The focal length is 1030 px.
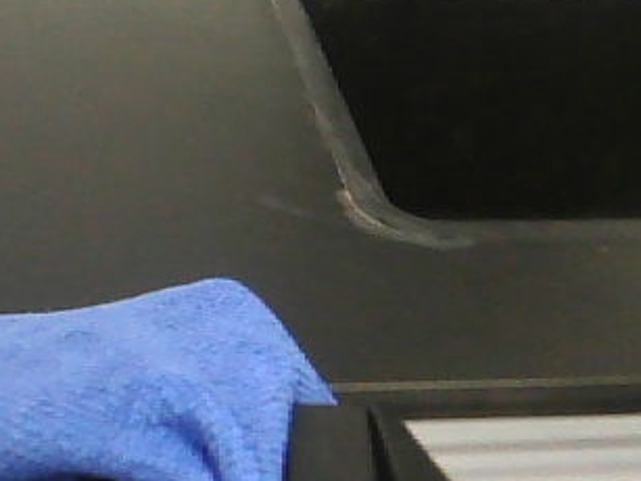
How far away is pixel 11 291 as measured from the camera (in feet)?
1.693

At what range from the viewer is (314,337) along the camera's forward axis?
516mm

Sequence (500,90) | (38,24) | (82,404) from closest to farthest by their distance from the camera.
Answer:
(82,404), (38,24), (500,90)

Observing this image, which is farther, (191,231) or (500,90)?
(500,90)

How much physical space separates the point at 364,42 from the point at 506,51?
0.141m

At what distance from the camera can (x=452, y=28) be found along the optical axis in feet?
3.230

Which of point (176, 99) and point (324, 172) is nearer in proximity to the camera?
point (324, 172)

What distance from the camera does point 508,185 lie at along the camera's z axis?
109.7 cm

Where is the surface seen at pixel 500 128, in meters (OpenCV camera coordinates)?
(0.180, -0.113, 1.056)

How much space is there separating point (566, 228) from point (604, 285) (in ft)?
0.170

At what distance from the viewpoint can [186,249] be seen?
565 millimetres

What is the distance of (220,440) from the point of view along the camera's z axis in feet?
0.342

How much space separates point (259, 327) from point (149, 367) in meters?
0.018

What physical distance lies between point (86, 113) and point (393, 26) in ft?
1.267

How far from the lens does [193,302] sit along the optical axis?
0.437 ft

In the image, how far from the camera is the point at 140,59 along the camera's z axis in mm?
759

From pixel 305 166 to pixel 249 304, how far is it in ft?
1.718

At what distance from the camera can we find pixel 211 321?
0.127 m

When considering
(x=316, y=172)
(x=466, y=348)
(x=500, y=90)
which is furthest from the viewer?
(x=500, y=90)

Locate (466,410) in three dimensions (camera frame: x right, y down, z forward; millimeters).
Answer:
(70, 82, 512)

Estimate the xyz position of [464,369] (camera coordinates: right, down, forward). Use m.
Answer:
(0.069, 0.062, 0.512)

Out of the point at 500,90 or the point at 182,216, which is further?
the point at 500,90
